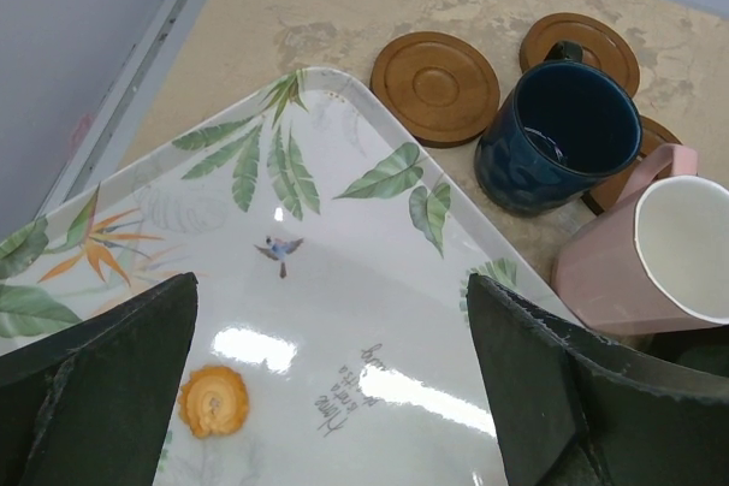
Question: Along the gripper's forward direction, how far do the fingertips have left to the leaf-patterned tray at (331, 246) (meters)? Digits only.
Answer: 0.120

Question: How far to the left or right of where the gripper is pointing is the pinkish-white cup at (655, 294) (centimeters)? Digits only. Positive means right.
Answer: 16.3

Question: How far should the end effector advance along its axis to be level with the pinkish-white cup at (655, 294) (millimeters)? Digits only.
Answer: 45

